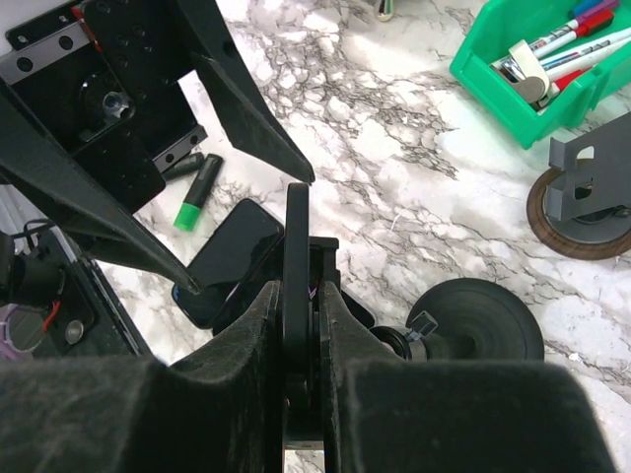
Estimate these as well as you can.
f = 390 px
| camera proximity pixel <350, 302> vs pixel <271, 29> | Pixel <350, 302>. |
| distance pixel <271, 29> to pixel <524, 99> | 35.9 cm. |
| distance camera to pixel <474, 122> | 39.8 cm. |
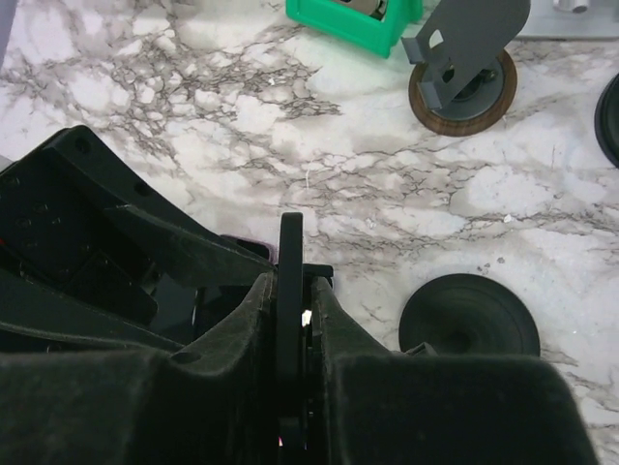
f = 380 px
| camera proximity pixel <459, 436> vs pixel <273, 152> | Pixel <459, 436>. |
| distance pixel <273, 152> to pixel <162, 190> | 14.9 cm. |
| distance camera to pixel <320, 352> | 7.6 cm. |
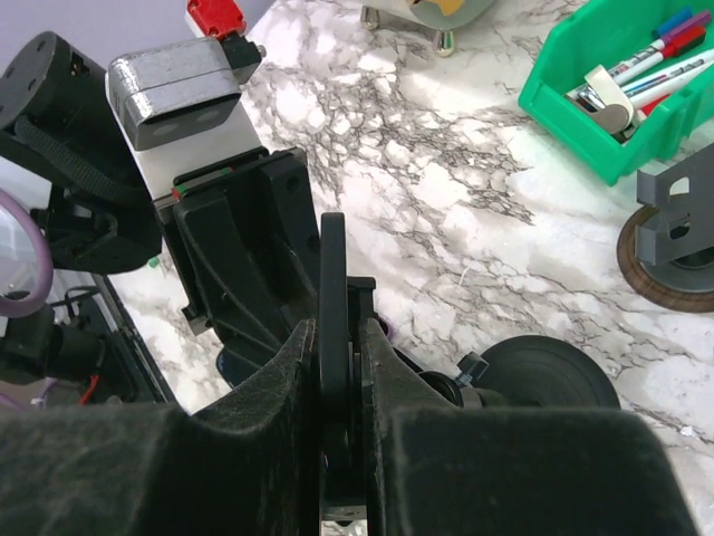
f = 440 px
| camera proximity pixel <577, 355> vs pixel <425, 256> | Pixel <577, 355>. |
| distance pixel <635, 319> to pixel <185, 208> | 31.9 cm. |
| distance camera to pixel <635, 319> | 32.4 cm. |
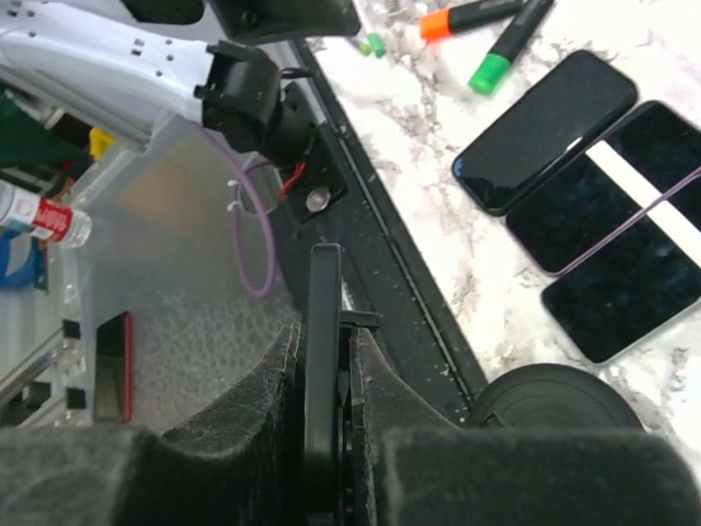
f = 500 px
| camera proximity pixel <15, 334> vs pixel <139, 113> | Pixel <139, 113>. |
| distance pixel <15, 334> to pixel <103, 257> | 221.3 cm. |
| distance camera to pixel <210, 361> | 57.9 cm. |
